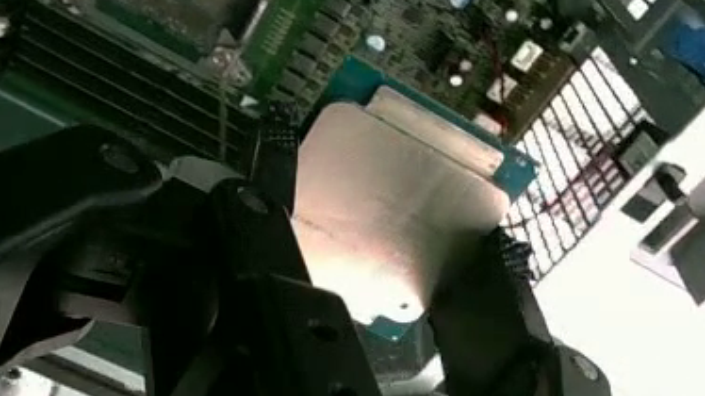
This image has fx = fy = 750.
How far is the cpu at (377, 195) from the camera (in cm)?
15.5
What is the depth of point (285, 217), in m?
0.113
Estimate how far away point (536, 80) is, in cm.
33.1
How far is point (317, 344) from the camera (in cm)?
8.4
